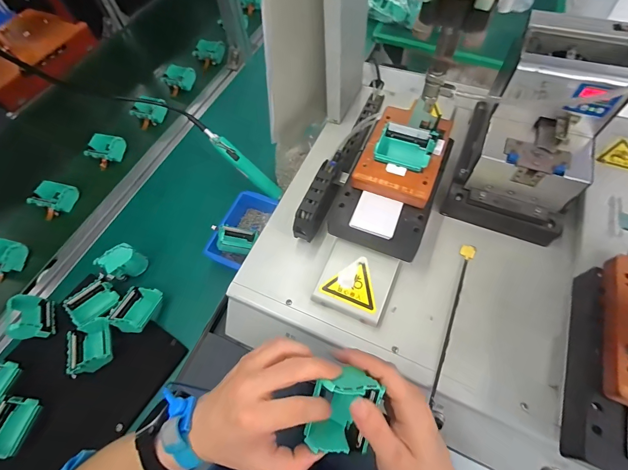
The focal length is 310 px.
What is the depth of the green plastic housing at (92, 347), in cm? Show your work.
Edges: (94, 319), (93, 372)
Physical span ≈ 8.3 cm
Apparent span = √((94 − 93)² + (372 − 319)²) = 53 px
Distance from the camera = focal length × physical span / apparent span = 310 × 8.3 / 53 = 48.5 cm
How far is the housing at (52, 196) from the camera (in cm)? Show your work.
Edges: (33, 190), (76, 201)
Physical span ≈ 9.3 cm
Apparent span = √((76 − 33)² + (201 − 190)²) = 44 px
Distance from the camera = focal length × physical span / apparent span = 310 × 9.3 / 44 = 65.5 cm
